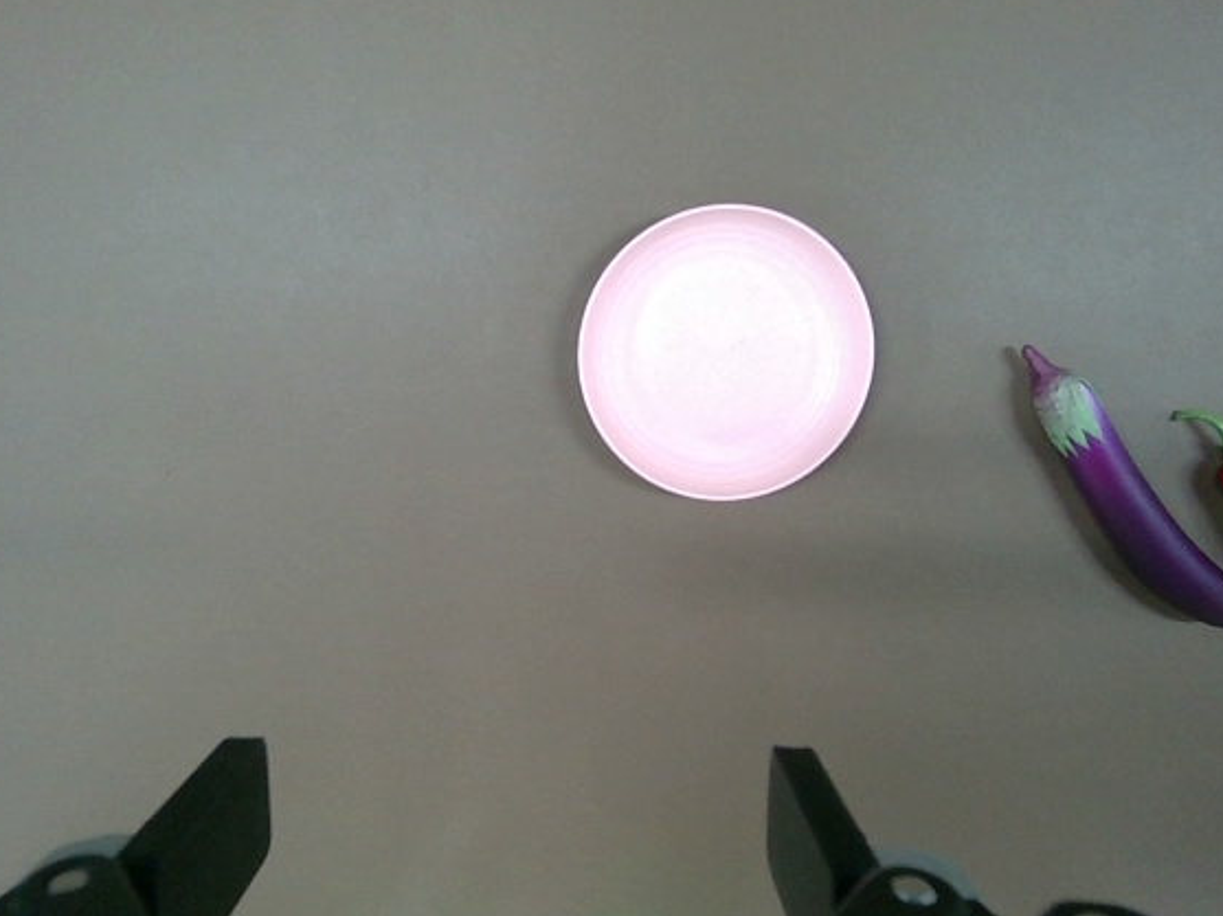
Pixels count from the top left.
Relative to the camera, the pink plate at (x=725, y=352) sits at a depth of 58.9 centimetres.
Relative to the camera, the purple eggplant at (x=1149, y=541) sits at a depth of 57.1 centimetres.
